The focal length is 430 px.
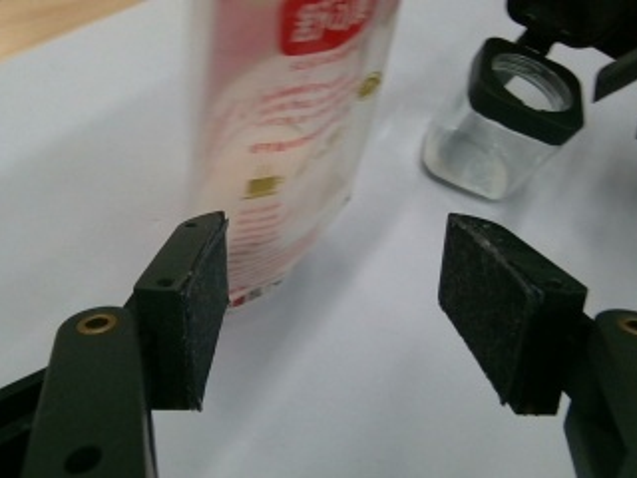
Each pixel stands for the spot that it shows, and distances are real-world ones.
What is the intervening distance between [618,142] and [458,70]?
0.548ft

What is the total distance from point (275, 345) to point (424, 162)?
18.5cm

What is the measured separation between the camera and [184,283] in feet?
0.239

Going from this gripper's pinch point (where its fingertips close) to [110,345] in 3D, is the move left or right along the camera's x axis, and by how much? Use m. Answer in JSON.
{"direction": "left", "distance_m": 0.035}

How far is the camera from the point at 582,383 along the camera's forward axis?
0.241ft

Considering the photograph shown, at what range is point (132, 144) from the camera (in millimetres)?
270

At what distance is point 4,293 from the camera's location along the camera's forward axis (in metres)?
0.201

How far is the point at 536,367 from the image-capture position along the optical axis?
78 mm

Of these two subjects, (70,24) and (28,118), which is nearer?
(28,118)

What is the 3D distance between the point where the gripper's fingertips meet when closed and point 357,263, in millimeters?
161

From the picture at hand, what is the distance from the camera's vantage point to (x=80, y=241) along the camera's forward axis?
0.743 ft

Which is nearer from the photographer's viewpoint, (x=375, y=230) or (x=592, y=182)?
(x=375, y=230)

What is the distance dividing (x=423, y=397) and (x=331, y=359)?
0.176 ft

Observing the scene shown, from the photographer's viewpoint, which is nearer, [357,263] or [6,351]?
[6,351]

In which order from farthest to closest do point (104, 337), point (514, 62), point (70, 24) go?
1. point (70, 24)
2. point (514, 62)
3. point (104, 337)

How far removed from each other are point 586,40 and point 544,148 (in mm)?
89

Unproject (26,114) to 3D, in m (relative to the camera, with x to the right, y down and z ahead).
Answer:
(-0.185, -0.079, 0.259)

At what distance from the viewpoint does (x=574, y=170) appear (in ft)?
1.268

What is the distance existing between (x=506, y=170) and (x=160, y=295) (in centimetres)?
28.9

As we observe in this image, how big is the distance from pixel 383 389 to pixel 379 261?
0.262 ft

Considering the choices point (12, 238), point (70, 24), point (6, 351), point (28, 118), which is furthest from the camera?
point (70, 24)

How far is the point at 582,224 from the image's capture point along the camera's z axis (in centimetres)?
35.3

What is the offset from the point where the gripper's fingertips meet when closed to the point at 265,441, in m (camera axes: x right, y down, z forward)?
(-0.028, 0.089, 0.088)

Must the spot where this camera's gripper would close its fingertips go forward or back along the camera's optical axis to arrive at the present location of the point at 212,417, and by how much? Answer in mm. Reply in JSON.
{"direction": "forward", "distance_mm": 87}

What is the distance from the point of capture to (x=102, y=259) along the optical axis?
0.737 feet

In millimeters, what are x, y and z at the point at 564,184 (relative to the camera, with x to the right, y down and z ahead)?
(205, -46, 373)

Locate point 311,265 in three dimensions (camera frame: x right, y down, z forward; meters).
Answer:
(-0.005, 0.016, 0.261)
